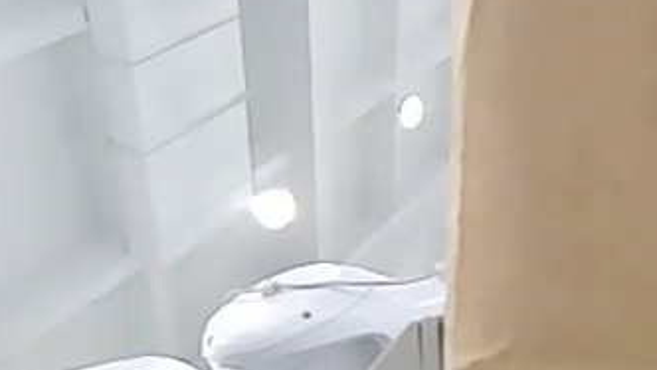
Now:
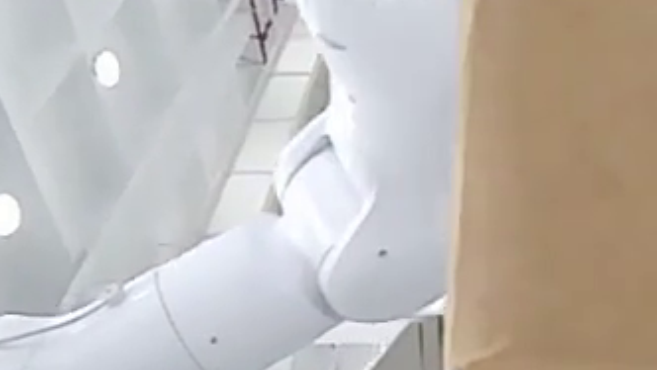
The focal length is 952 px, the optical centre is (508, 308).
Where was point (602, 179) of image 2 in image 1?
moved
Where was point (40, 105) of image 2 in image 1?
[343, 125]
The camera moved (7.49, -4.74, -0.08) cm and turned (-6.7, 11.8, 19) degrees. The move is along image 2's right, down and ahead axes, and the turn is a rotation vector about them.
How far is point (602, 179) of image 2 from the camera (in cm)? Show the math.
Match in image 1: it moved, so can't triangulate
Depth by eye: about 8.4 cm
